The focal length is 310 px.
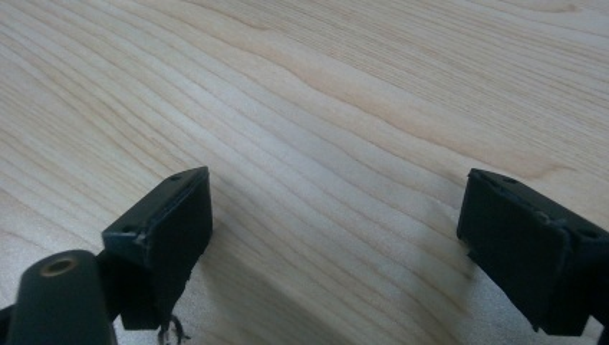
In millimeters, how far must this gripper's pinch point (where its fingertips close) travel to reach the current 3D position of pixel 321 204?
20

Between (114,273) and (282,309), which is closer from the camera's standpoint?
(114,273)

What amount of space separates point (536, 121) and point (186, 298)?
0.170 metres

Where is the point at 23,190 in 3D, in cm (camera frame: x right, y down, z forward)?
(-12.4, 0.8, 13.7)

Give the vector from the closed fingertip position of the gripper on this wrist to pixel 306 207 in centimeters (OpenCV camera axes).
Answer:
(-0.8, 0.8, 1.8)

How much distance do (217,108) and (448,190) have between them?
11.0 centimetres

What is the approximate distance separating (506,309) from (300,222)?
0.276ft

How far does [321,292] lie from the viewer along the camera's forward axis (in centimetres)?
12.0

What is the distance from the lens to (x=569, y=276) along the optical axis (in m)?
0.064

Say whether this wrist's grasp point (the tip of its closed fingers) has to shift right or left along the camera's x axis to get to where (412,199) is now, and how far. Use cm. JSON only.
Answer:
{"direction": "right", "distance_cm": 3.7}

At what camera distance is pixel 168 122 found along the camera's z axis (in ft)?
0.479

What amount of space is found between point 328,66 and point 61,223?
0.455 ft

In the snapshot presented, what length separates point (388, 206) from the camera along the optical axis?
0.426 feet

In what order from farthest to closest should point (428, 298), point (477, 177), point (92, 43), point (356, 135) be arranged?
1. point (92, 43)
2. point (356, 135)
3. point (428, 298)
4. point (477, 177)

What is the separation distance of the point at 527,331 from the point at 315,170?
98 mm

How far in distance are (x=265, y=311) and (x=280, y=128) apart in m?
0.077

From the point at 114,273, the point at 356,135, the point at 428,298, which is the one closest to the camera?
the point at 114,273

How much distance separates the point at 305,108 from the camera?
147 millimetres

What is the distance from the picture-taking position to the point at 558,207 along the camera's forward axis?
0.234 feet

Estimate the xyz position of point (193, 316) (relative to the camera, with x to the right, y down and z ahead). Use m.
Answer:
(-0.042, 0.055, 0.118)

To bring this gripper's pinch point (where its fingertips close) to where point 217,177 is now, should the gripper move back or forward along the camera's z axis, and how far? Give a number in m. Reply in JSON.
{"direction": "forward", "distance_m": 0.024}

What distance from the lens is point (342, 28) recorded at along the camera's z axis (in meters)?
0.163

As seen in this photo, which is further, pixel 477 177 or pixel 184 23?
pixel 184 23

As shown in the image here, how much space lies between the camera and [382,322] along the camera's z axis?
0.381 ft

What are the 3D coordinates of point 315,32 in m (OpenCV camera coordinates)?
(0.006, -0.073, 0.163)

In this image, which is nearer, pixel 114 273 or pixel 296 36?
pixel 114 273

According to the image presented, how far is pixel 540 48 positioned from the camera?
6.16 inches
